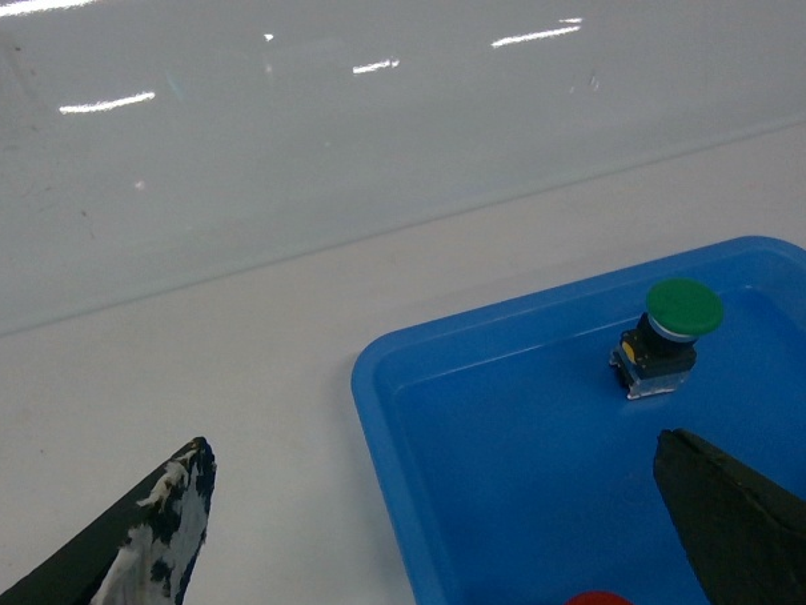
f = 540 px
Along the camera's viewing axis, the green button is 0.289 m out.
With the gripper as reference, the green button sits to the right.
